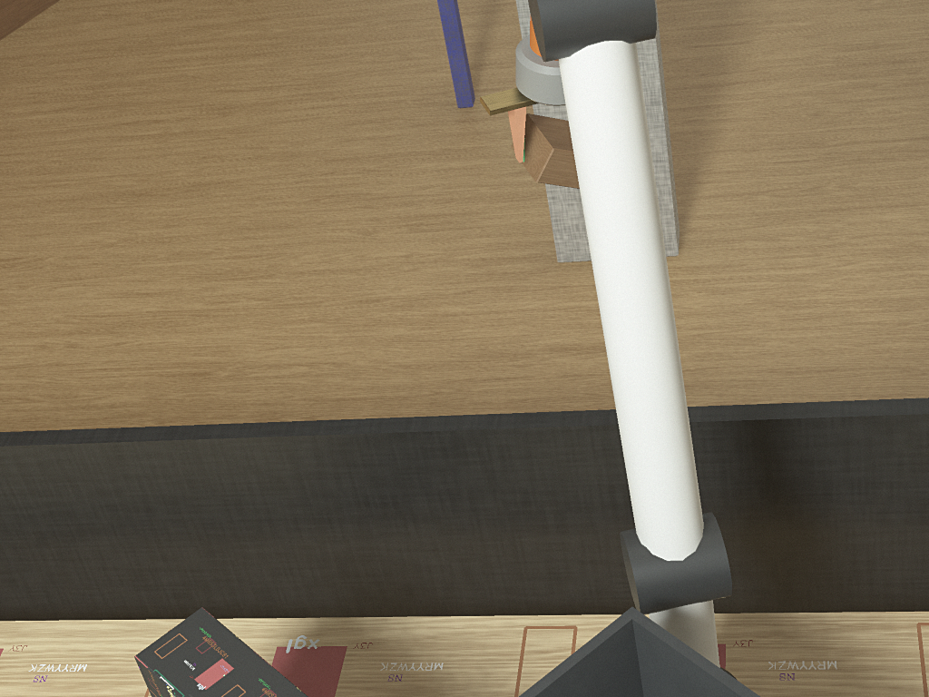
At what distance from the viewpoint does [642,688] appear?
1.124m

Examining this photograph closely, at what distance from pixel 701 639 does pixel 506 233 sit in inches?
72.75

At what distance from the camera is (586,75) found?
963 millimetres

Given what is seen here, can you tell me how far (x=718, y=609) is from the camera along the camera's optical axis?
1.480 meters

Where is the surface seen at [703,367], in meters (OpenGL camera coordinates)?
(0.384, -0.030, -2.582)

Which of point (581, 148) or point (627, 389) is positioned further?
point (627, 389)

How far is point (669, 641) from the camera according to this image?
1061 millimetres

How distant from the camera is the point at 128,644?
144.8 centimetres

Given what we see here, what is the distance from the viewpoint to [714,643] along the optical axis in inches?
47.21

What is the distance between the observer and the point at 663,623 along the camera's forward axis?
1172 mm

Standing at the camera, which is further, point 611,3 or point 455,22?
point 455,22

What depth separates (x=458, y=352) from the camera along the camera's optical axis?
271.9 centimetres

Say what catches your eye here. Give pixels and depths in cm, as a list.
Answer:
- block [549, 152]: 138.3 cm

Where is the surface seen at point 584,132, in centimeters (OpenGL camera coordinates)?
(7.3, 13.2, -98.4)

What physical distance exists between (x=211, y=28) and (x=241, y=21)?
74 millimetres

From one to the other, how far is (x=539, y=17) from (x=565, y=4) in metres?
0.018

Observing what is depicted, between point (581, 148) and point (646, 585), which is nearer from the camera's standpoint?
point (581, 148)

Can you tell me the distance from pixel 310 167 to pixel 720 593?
226.4cm
